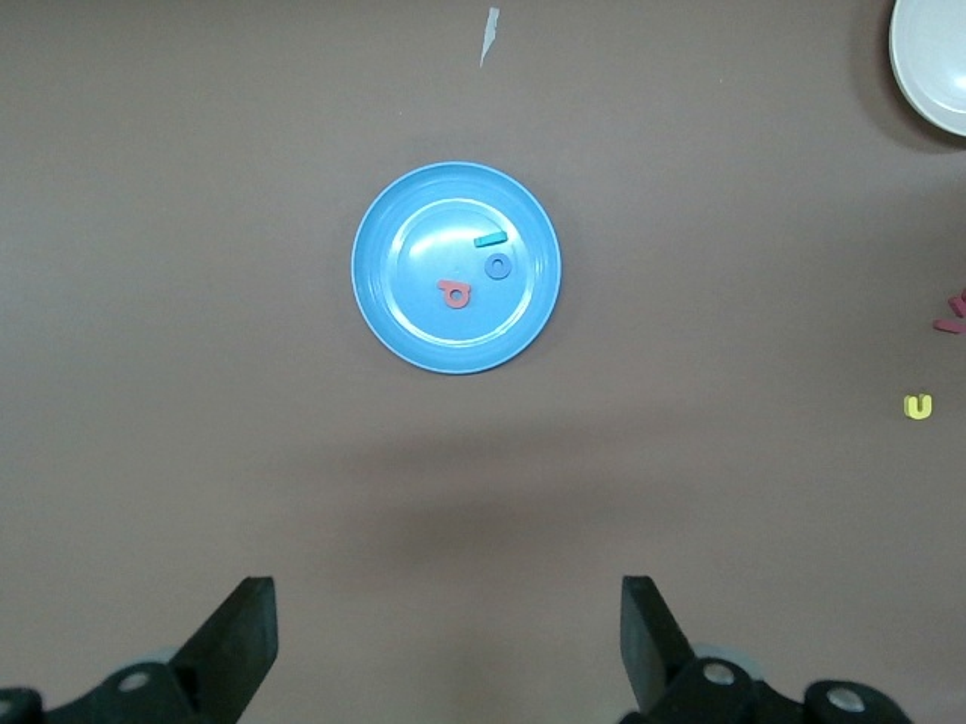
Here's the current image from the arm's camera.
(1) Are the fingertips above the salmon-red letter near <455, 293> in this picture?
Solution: no
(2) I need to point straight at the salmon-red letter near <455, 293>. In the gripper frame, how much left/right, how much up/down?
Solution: left 0.022 m; up 0.099 m
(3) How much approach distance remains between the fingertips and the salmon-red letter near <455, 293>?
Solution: 0.418 m
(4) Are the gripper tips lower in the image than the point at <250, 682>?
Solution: no
